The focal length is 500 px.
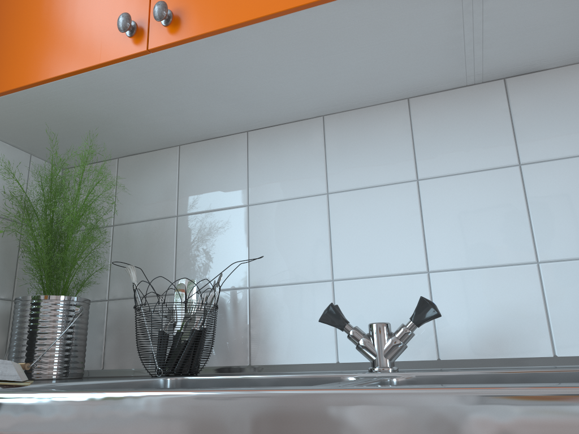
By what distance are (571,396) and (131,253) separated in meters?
1.08

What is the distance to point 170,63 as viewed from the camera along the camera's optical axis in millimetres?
919

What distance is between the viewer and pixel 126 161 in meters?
1.30

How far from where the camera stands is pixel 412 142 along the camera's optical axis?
40.6 inches

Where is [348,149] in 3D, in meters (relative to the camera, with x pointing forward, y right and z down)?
(1.08, 0.16, -0.13)

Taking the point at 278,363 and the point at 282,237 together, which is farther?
the point at 282,237

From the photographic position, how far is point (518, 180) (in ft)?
3.06

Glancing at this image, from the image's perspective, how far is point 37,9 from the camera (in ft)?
3.37

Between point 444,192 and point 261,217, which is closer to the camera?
point 444,192

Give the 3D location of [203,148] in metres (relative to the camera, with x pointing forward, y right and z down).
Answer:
(1.22, -0.17, -0.15)

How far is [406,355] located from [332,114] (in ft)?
1.75

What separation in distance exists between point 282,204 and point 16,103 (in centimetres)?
59

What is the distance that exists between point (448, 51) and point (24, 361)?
0.99 m

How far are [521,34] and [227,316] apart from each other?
779 mm

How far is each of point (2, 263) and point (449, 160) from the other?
1013 mm

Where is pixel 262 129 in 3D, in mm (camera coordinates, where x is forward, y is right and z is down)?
(1174, -29, -193)

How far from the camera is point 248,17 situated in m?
0.81

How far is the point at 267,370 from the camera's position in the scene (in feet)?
3.30

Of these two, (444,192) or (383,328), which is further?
(444,192)

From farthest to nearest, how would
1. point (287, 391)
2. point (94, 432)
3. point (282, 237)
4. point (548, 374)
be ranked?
1. point (282, 237)
2. point (548, 374)
3. point (94, 432)
4. point (287, 391)

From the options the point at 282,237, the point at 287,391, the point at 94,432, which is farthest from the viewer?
the point at 282,237

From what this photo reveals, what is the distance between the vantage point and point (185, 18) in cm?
86

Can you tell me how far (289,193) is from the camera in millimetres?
1103
